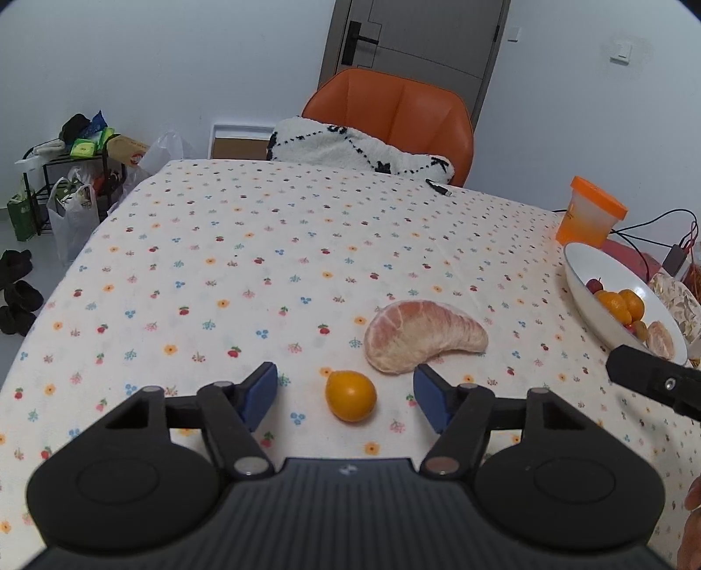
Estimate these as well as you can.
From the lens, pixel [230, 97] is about 1262 mm away.
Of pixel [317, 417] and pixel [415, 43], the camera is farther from pixel [415, 43].
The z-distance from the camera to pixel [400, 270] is 261 mm.
